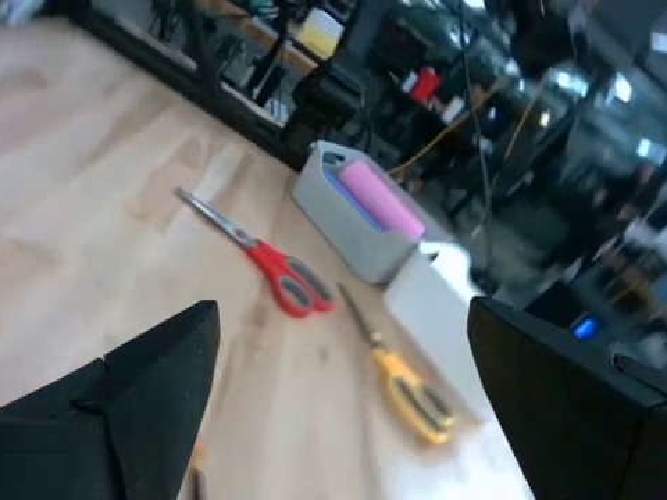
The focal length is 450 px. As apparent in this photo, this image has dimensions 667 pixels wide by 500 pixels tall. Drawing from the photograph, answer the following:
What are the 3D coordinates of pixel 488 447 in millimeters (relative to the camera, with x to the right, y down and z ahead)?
(153, 196, 453)

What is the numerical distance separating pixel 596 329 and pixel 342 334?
3525 mm

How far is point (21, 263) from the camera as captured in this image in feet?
0.902

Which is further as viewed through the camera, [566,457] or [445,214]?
[445,214]

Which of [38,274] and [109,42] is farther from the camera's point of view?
[109,42]

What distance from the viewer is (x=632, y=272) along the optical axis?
3.401 metres

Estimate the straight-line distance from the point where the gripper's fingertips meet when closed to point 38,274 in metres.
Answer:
0.256

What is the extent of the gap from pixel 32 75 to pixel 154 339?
493mm

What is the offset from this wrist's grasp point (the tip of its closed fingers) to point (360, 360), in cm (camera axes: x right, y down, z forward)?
(2.0, 8.6, 32.0)

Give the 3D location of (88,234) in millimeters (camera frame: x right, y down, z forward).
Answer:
(-184, -12, 328)

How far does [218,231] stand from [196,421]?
1.202 ft

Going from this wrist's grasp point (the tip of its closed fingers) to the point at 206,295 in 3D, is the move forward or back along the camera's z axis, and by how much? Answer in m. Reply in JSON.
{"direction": "forward", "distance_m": 0.252}

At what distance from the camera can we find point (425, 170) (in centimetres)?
469.3

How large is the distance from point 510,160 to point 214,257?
15.562 feet

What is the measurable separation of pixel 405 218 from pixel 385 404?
28.0 cm

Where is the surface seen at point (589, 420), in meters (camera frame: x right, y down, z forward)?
(0.039, 0.026, 0.071)

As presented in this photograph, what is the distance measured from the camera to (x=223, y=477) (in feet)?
0.847

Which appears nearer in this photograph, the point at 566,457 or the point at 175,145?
the point at 566,457

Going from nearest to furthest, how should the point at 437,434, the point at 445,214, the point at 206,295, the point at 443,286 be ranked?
the point at 206,295 < the point at 437,434 < the point at 443,286 < the point at 445,214

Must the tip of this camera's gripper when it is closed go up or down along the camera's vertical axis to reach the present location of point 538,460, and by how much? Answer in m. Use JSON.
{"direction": "down", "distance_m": 0.020}

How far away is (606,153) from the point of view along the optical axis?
431.0 centimetres

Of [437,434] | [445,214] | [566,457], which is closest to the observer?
[566,457]

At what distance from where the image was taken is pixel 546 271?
4331 mm

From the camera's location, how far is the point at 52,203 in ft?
1.077

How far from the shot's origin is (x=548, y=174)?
451.4 cm

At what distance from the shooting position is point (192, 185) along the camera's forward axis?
47.6 centimetres

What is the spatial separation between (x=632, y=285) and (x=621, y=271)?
0.147m
